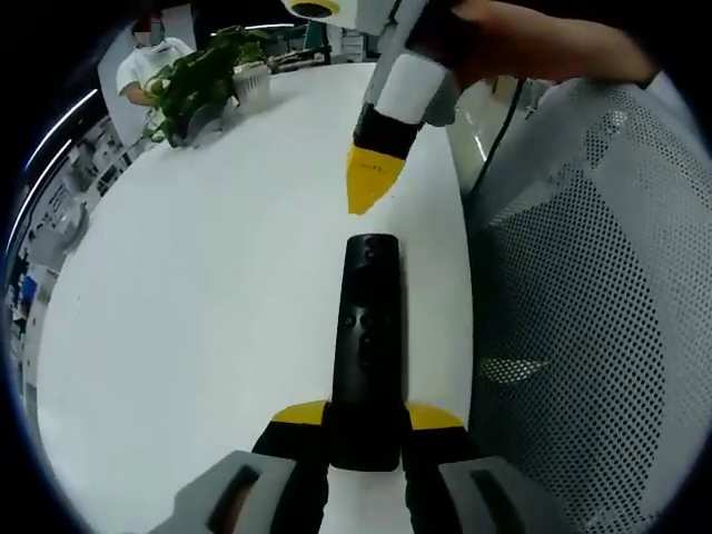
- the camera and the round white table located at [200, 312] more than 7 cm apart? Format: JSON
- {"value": true}
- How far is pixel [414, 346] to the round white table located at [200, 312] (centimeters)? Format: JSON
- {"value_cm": 16.8}
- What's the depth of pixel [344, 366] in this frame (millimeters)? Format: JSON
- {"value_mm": 113}
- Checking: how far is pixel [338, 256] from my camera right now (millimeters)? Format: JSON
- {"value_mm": 178}
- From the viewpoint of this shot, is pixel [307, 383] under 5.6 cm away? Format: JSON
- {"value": false}
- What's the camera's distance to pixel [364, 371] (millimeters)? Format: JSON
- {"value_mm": 111}
